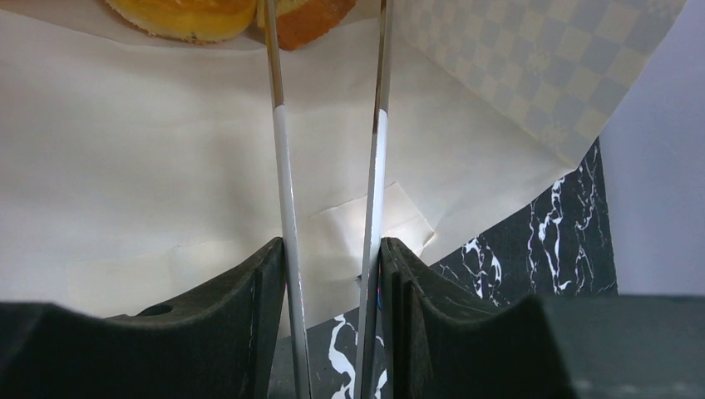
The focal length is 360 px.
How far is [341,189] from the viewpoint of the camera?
0.806 feet

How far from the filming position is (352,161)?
25.0cm

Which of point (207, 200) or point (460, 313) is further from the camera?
point (207, 200)

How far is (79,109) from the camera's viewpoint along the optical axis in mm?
218

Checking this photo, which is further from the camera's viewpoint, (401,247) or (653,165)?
(653,165)

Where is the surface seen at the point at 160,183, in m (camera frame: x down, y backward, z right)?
(-0.013, -0.230, -0.124)

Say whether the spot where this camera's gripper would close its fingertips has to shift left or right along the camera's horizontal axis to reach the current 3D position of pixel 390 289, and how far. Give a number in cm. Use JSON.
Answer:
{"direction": "right", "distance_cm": 2.1}

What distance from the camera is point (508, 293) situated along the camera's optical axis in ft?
1.168

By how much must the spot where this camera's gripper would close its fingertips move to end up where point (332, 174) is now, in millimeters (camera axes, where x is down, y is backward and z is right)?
(-36, -98, -6)

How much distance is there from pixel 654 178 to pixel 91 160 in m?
0.626

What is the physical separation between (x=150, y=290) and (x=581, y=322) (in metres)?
0.236

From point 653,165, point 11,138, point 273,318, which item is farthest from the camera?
point 653,165

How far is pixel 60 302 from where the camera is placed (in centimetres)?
19.4

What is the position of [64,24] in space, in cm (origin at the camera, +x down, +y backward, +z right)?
(-11.2, -22.4, -18.2)

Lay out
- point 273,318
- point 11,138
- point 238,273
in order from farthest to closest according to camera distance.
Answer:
point 11,138 > point 273,318 > point 238,273

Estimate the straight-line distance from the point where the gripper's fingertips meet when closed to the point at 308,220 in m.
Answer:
0.092

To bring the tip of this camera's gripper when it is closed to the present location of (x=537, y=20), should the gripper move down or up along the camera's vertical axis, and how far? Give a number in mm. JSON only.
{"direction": "up", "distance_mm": 103}

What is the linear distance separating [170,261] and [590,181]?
0.497 m

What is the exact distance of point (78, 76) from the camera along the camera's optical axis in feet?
0.727

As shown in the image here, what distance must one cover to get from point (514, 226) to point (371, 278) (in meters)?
0.289

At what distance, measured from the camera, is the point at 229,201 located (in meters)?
0.245

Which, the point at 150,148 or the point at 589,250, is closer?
the point at 150,148

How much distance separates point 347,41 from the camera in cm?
27.9

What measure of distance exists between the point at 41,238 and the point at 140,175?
0.197ft

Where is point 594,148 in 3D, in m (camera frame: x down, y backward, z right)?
(-0.076, -0.493, 0.333)

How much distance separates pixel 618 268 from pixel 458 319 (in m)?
0.517

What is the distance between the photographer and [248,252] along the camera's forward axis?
245mm
